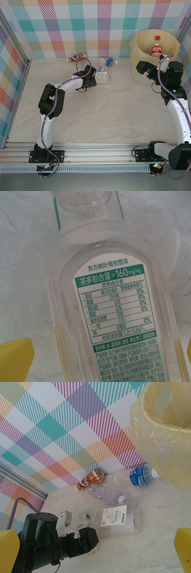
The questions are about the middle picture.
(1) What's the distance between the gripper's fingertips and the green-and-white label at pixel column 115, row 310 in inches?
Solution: It's 1.6 inches.
